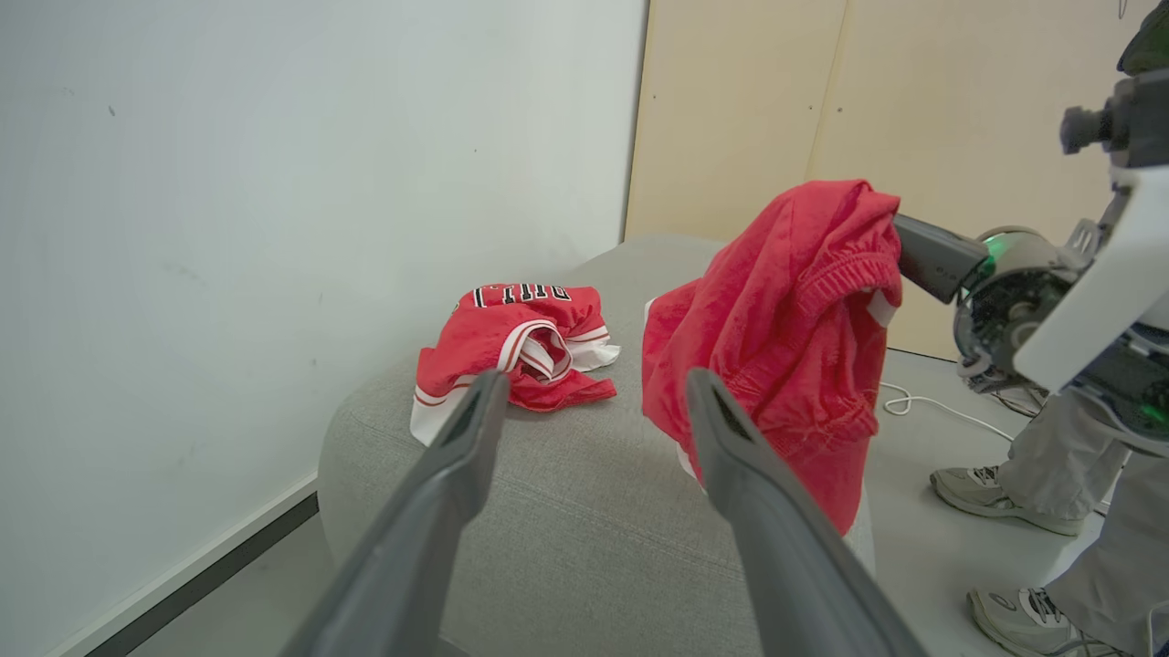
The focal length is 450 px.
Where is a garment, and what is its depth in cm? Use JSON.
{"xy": [777, 322], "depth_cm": 20.7}
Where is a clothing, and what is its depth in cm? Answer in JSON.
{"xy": [1069, 453], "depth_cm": 71.1}
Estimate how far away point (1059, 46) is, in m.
1.06
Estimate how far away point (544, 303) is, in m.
0.46
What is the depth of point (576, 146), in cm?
121.6
